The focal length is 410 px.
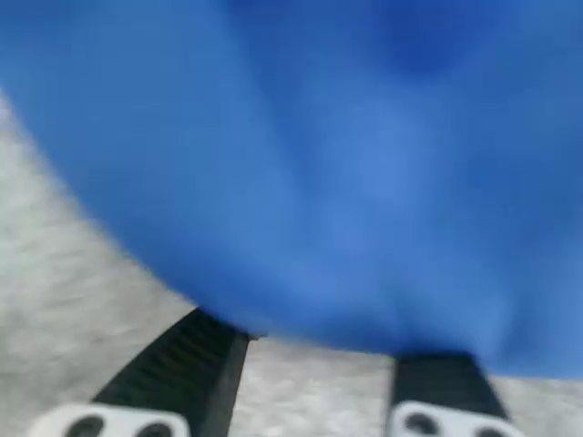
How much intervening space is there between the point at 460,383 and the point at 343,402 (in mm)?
58

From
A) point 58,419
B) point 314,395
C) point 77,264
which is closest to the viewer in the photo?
point 58,419

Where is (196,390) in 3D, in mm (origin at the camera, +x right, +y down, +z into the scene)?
(-21, 35, 85)

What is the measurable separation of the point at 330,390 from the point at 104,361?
7.0 cm

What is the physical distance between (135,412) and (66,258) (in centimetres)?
5.5

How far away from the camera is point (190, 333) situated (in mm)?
100

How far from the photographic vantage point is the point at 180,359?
9.2 cm

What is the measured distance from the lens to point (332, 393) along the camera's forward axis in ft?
0.433

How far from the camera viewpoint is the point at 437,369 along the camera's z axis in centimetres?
9.0

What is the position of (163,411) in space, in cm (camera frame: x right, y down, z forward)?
(-2.6, 3.7, 7.8)

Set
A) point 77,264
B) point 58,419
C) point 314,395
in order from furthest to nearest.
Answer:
point 314,395 → point 77,264 → point 58,419

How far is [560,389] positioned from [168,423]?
4.88 inches

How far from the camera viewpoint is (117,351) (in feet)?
0.406

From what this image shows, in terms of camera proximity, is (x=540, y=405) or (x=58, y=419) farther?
(x=540, y=405)

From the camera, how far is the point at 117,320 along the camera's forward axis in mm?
119

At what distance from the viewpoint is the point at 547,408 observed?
0.447 feet

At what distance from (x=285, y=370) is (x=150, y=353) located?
4.9cm

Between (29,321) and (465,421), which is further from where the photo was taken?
(29,321)

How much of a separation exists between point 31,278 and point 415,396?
10.3cm

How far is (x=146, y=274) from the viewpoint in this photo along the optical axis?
0.370ft

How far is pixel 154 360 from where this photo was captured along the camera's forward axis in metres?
0.090

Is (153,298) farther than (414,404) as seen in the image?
Yes

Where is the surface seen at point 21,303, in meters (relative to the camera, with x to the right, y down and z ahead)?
(-0.079, 0.024, 0.117)
